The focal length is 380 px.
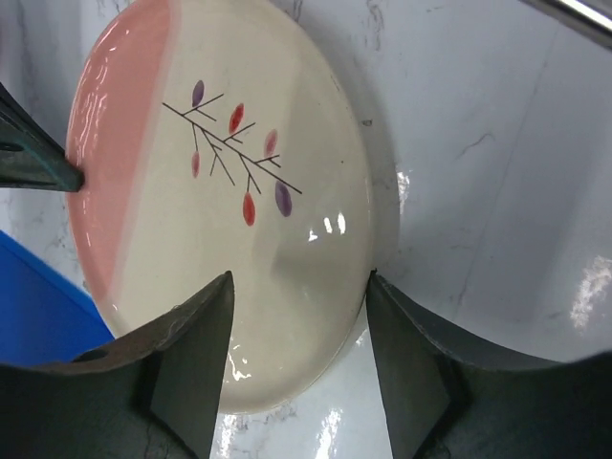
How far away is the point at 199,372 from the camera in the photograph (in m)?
0.102

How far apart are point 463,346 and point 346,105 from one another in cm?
9.9

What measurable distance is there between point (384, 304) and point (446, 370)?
50 millimetres

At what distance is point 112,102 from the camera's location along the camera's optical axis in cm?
21.3

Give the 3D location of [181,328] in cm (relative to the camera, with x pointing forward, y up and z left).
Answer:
(9.1, -2.4, 3.0)

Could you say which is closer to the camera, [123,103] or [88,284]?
[123,103]

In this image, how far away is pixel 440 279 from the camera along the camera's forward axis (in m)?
0.137

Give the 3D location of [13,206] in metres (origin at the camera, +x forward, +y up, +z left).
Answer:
(0.314, 0.021, 0.247)

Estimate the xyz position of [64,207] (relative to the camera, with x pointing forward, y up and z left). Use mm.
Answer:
(272, 17, 176)

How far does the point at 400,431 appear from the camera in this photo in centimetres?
9.7

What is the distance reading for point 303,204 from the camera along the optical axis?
15.5 centimetres

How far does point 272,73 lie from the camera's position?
0.508ft

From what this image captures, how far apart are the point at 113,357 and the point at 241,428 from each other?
0.158m

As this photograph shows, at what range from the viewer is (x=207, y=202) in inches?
7.12

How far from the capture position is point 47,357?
12.41 inches

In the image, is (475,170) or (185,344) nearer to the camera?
(185,344)

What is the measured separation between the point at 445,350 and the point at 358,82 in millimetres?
107

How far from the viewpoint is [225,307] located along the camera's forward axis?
0.433ft

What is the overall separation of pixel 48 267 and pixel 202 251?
189 millimetres

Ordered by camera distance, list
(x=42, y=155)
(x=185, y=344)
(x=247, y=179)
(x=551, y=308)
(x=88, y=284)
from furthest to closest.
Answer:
(x=88, y=284)
(x=42, y=155)
(x=247, y=179)
(x=551, y=308)
(x=185, y=344)

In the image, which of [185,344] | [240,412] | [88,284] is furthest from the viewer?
[88,284]

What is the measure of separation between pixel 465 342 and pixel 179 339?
0.063 metres

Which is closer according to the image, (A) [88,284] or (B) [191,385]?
(B) [191,385]
